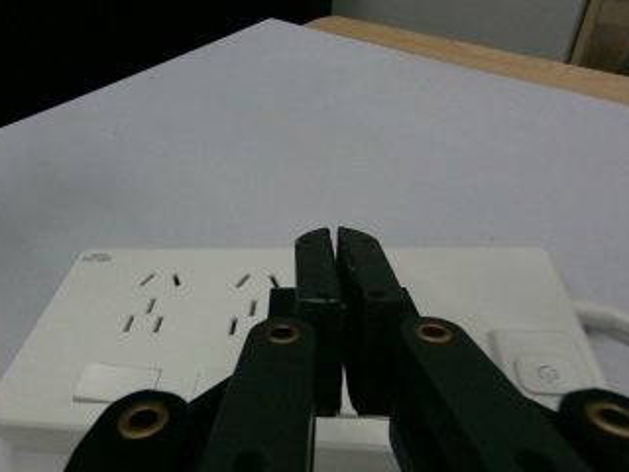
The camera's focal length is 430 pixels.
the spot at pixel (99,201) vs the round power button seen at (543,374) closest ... The round power button seen at (543,374)
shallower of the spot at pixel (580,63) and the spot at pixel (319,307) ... The spot at pixel (319,307)
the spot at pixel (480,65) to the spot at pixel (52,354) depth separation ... 24.5 cm
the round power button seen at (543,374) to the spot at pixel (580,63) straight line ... 135.4 cm
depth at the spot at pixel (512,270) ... 17.3 cm
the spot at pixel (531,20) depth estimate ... 119.6 cm
